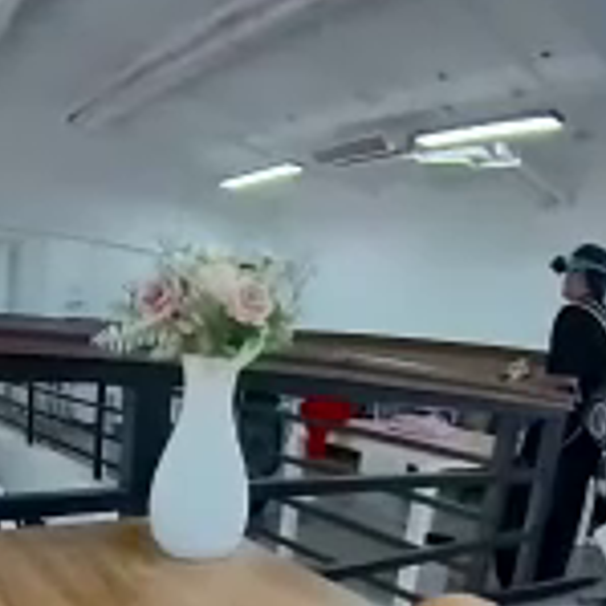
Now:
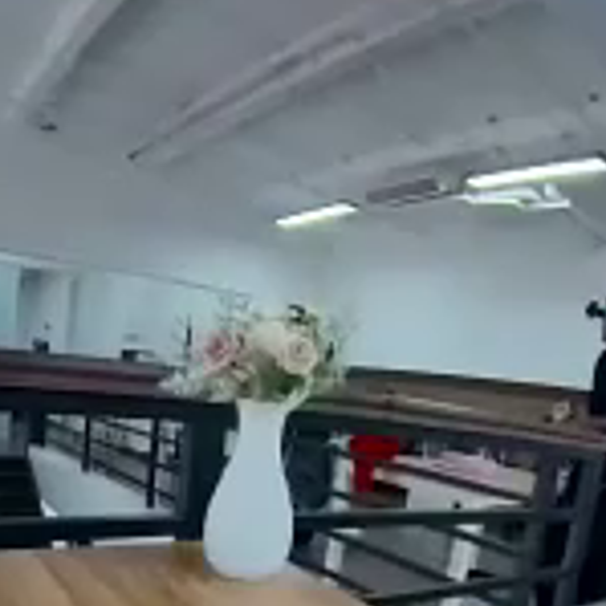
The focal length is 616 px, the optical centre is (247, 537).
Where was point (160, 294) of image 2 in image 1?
[102, 260]
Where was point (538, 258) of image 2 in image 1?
[488, 217]
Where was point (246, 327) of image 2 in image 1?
[190, 271]
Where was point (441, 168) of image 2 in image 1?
[389, 127]
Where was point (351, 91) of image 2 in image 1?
[297, 48]
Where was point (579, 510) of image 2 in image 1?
[540, 470]
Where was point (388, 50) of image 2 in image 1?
[335, 6]
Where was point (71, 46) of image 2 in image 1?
[6, 4]
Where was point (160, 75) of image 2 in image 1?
[100, 33]
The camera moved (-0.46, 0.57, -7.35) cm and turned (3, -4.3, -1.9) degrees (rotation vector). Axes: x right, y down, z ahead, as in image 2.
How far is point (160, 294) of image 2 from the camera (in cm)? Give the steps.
In image 1: (102, 260)
Lens distortion: too large to triangulate
Estimated depth ≈ 678.5 cm
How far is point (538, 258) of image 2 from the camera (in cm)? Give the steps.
In image 1: (488, 217)
Lens distortion: too large to triangulate
Estimated depth ≈ 507.2 cm
